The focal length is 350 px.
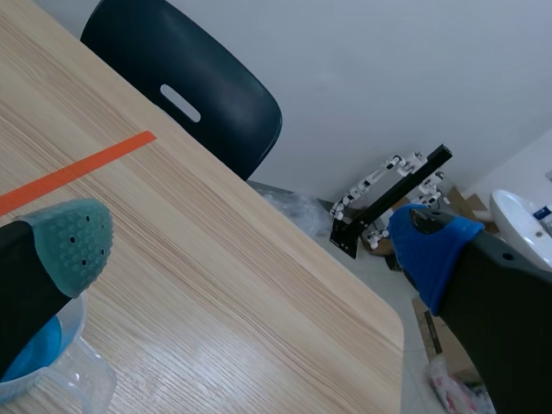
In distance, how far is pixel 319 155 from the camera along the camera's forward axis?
5.273 ft

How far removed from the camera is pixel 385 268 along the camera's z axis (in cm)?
201.1

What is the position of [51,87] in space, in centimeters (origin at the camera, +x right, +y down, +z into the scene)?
(-30.4, -16.2, 46.6)

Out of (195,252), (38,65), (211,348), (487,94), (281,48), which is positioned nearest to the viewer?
(211,348)

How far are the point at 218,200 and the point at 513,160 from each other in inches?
84.68

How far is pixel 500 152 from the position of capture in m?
1.93

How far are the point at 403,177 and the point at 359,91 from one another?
52.1 centimetres

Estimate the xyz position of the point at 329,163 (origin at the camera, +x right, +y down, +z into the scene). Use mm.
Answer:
(260, -210, 1676)

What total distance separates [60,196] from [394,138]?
1514 mm

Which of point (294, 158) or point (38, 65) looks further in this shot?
point (294, 158)

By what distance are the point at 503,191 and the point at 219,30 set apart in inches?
63.70

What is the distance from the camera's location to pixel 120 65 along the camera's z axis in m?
0.70

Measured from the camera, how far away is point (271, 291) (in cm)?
47.3

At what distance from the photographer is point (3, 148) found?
0.38m

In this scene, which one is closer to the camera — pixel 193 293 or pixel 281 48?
pixel 193 293

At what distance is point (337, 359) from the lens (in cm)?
46.6

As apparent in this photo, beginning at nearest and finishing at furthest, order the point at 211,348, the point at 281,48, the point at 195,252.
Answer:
the point at 211,348 < the point at 195,252 < the point at 281,48

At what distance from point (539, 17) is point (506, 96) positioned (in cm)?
37.6

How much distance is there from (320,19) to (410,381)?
5.115ft

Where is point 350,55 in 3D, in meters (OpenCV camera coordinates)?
(0.268, -0.546, 1.229)

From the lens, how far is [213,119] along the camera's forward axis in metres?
0.70

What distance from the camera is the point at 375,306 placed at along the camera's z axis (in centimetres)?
58.6

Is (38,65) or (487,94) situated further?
(487,94)
